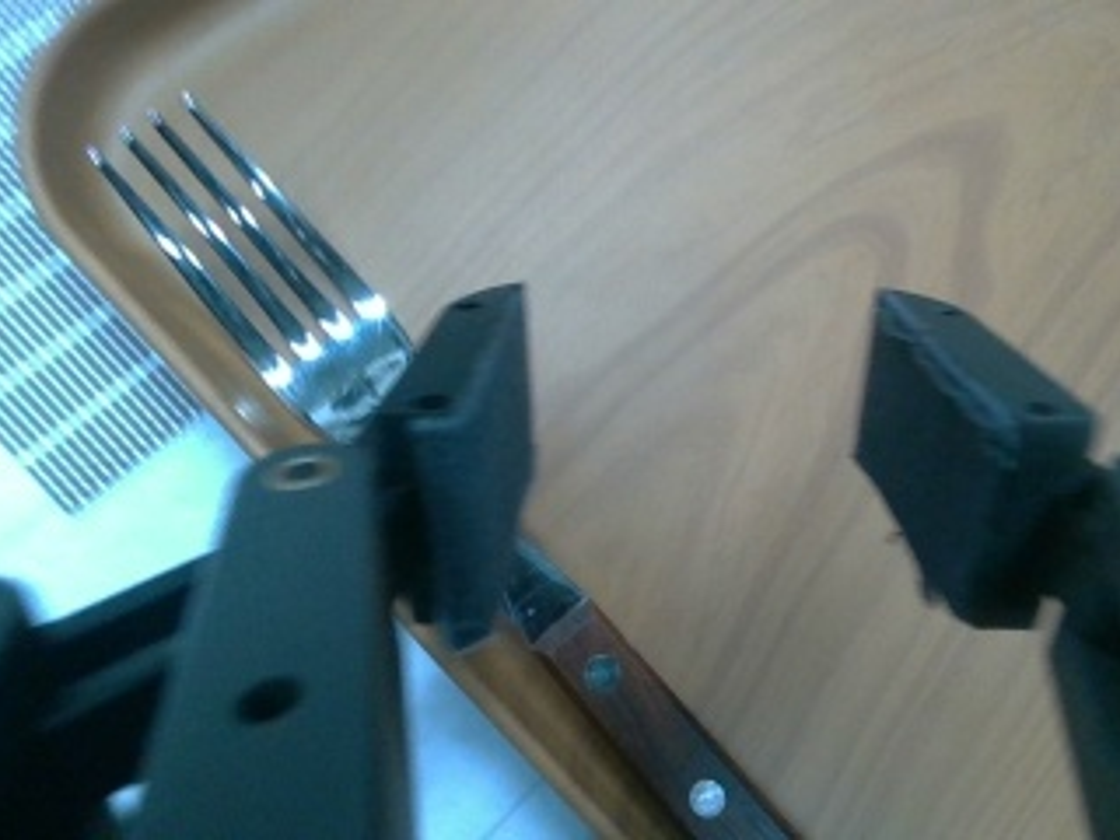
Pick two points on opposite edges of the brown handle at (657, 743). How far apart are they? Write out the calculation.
Physical span ≈ 1.2 cm
Edge pixels: (633, 764), (692, 714)
Apparent span = √((692 − 633)² + (764 − 714)²) = 77 px
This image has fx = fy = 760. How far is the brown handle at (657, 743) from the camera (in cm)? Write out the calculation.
Depth = focal length × physical span / apparent span = 760 × 1.2 / 77 = 11.8 cm
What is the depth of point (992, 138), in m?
0.164
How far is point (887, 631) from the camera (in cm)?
14.2
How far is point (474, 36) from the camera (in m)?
0.149
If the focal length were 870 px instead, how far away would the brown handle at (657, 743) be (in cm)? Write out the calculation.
Depth = focal length × physical span / apparent span = 870 × 1.2 / 77 = 13.6 cm
